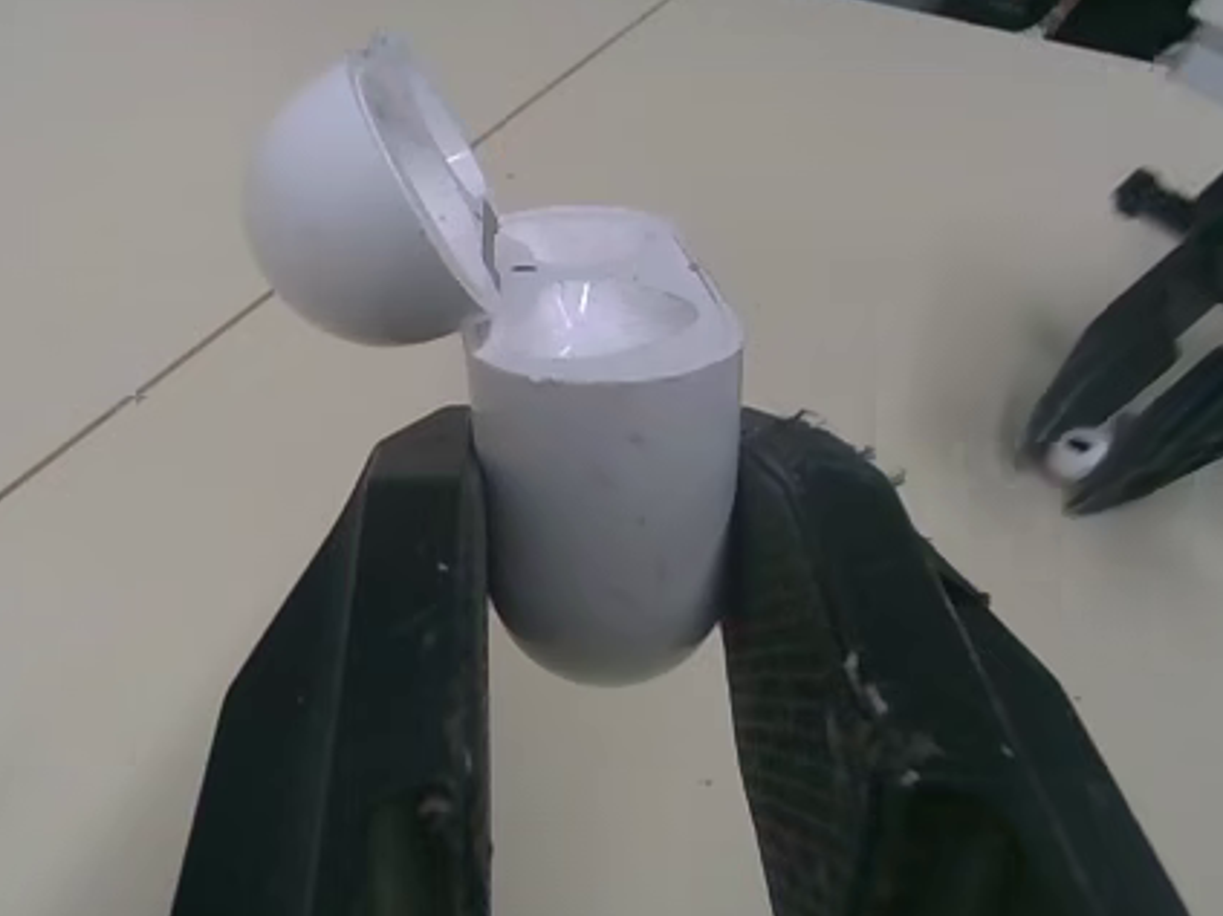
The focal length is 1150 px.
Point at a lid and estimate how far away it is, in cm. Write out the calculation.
Location: (345, 189)
Opposite edges: (302, 91), (436, 337)
Span in pixels = sqrt((436 - 302)**2 + (337 - 91)**2) = 280 px
True span ~ 2.0 cm
Depth = focal length * true span / span in pixels = 1150 * 2.0 / 280 = 8.2 cm
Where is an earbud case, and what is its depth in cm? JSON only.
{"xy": [599, 437], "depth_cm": 7.5}
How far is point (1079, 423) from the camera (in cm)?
27.8
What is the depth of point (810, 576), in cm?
6.9
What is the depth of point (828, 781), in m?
0.065
